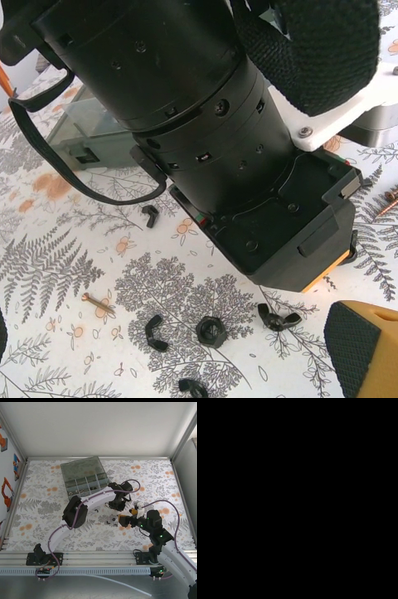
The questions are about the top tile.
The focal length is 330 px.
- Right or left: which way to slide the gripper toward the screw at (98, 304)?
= left
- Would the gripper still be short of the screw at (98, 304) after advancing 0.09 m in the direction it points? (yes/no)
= Yes.
